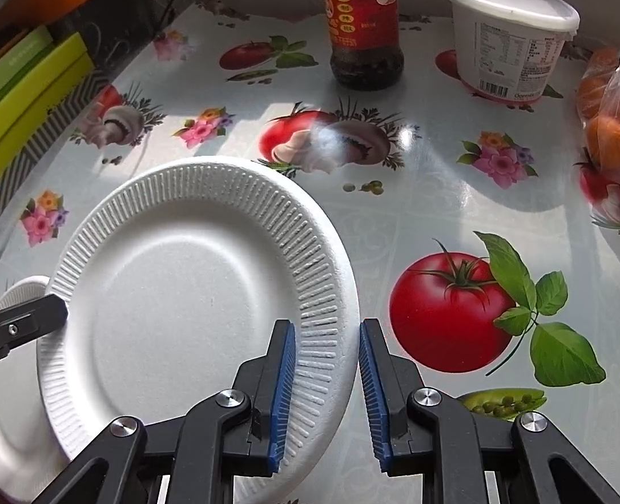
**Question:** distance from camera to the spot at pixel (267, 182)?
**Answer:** Its depth is about 6.2 inches.

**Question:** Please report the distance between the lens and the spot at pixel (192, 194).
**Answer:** I'd say 6.7 inches.

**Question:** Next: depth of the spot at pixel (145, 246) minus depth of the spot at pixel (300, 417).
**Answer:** The spot at pixel (145, 246) is farther by 2.5 inches.

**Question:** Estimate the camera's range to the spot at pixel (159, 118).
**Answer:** I'd say 12.5 inches.

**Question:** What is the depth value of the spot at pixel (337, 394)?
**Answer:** Approximately 4.2 inches.

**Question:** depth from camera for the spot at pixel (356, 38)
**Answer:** Maybe 9.3 inches.

